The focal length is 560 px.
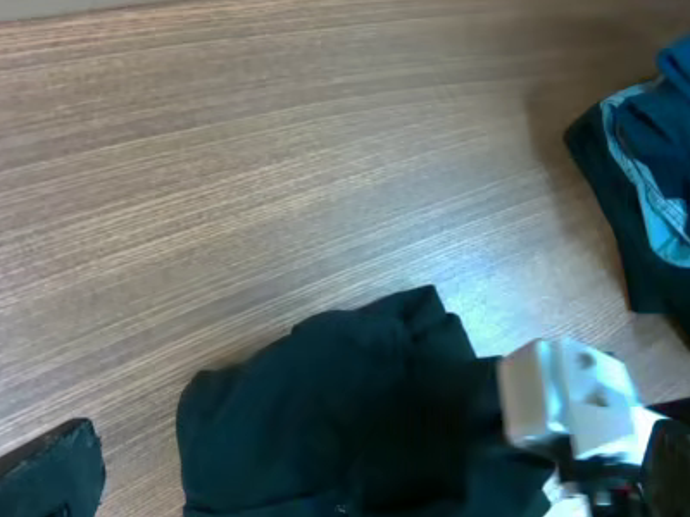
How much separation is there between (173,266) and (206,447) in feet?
0.391

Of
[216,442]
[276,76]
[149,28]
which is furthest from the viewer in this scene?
[276,76]

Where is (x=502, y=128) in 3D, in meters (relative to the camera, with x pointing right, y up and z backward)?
(0.149, 0.122, -0.516)

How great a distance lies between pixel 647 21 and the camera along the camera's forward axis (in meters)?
0.661

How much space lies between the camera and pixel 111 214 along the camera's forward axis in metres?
0.364

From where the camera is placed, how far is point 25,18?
1.224 feet

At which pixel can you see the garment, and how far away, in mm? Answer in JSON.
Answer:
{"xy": [326, 404], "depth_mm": 337}

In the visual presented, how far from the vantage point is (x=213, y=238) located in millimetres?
385

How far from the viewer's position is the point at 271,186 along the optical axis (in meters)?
0.411

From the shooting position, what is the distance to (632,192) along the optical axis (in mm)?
523

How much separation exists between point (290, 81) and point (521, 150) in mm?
227

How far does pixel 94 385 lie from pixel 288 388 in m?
0.115

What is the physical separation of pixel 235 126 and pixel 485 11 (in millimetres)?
300

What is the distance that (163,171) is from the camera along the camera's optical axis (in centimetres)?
38.3

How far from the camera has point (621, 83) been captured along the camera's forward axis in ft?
1.994

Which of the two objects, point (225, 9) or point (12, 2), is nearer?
point (12, 2)

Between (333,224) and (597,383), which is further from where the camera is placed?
(333,224)

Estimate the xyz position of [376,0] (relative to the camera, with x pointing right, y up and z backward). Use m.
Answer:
(0.029, 0.231, -0.495)
